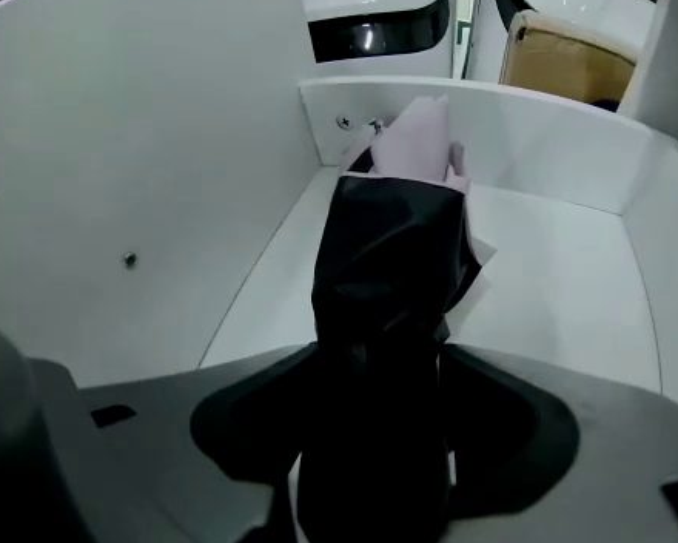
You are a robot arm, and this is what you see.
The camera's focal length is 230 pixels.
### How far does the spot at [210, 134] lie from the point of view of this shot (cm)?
10 centimeters.

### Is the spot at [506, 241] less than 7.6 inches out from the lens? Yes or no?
Yes.

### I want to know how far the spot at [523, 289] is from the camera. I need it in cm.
11 centimeters.

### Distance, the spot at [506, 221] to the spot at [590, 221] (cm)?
7 centimeters.

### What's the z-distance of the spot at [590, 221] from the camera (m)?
0.11 meters.

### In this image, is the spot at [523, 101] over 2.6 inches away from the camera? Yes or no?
Yes.

